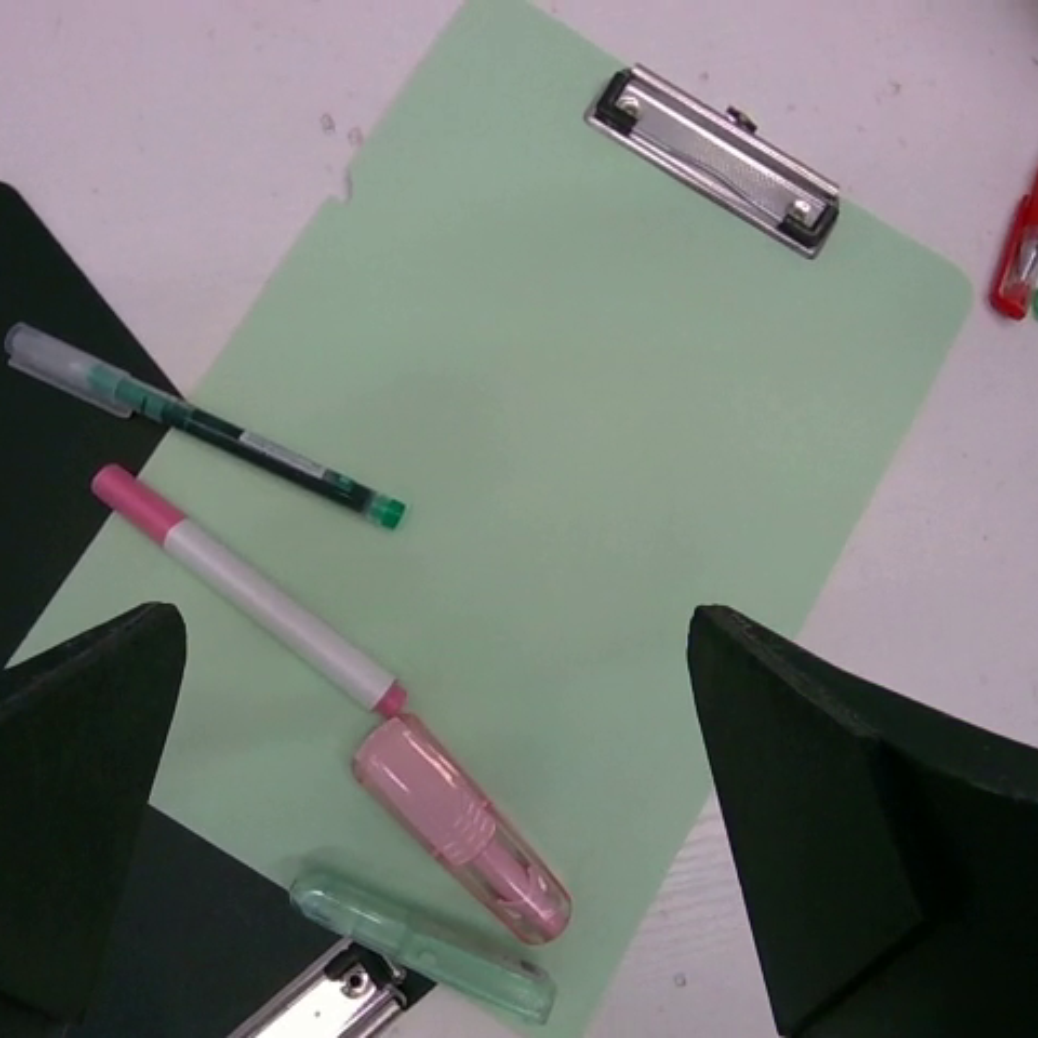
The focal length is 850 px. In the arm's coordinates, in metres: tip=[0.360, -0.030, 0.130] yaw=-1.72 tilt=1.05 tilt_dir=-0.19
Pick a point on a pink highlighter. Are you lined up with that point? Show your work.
Pink highlighter: pixel (405, 768)
Spot straight below the gripper: (427, 646)
Error right in the picture ≈ -0.006 m
Error up in the picture ≈ -0.038 m
Picture right, in the arm's axes = (cos(yaw), sin(yaw)) = (cos(-1.72), sin(-1.72)) = (-0.149, -0.989)
Picture up, in the arm's axes = (-sin(yaw), cos(yaw)) = (0.989, -0.149)
Move = error right · picture right + error up · picture up = -0.006 · (-0.149, -0.989) + (-0.038) · (0.989, -0.149) = (-0.037, 0.012) m
Goal = tip + move = (0.360, -0.030) + (-0.037, 0.012) = (0.323, -0.018) m
Distance to move = √((-0.037)² + 0.012²) = 0.039 m
Lined up (within 0.02 m)? 0.039 ≥ 0.02, so no
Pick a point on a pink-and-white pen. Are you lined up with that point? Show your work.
Pink-and-white pen: pixel (260, 600)
Spot straight below the gripper: (427, 646)
Error right in the picture ≈ -0.054 m
Error up in the picture ≈ 0.015 m
Picture right, in the arm's axes = (cos(yaw), sin(yaw)) = (cos(-1.72), sin(-1.72)) = (-0.149, -0.989)
Picture up, in the arm's axes = (-sin(yaw), cos(yaw)) = (0.989, -0.149)
Move = error right · picture right + error up · picture up = -0.054 · (-0.149, -0.989) + 0.015 · (0.989, -0.149) = (0.023, 0.051) m
Goal = tip + move = (0.360, -0.030) + (0.023, 0.051) = (0.383, 0.021) m
Distance to move = √(0.023² + 0.051²) = 0.056 m
Lined up (within 0.02 m)? 0.056 ≥ 0.02, so no
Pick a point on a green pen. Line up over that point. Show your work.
Green pen: pixel (409, 939)
Spot straight below the gripper: (427, 646)
Error right in the picture ≈ -0.005 m
Error up in the picture ≈ -0.087 m
Picture right, in the arm's axes = (cos(yaw), sin(yaw)) = (cos(-1.72), sin(-1.72)) = (-0.149, -0.989)
Picture up, in the arm's axes = (-sin(yaw), cos(yaw)) = (0.989, -0.149)
Move = error right · picture right + error up · picture up = -0.005 · (-0.149, -0.989) + (-0.087) · (0.989, -0.149) = (-0.085, 0.018) m
Goal = tip + move = (0.360, -0.030) + (-0.085, 0.018) = (0.275, -0.012) m
Distance to move = √((-0.085)² + 0.018²) = 0.087 m
Lined up already (within 0.02 m)? 0.087 ≥ 0.02, so no
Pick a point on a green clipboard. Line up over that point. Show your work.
Green clipboard: pixel (636, 411)
Spot straight below the gripper: (427, 646)
Error right in the picture ≈ 0.073 m
Error up in the picture ≈ 0.081 m
Picture right, in the arm's axes = (cos(yaw), sin(yaw)) = (cos(-1.72), sin(-1.72)) = (-0.149, -0.989)
Picture up, in the arm's axes = (-sin(yaw), cos(yaw)) = (0.989, -0.149)
Move = error right · picture right + error up · picture up = 0.073 · (-0.149, -0.989) + 0.081 · (0.989, -0.149) = (0.069, -0.084) m
Goal = tip + move = (0.360, -0.030) + (0.069, -0.084) = (0.429, -0.114) m
Distance to move = √(0.069² + (-0.084)²) = 0.109 m
Lined up already (within 0.02 m)? 0.109 ≥ 0.02, so no
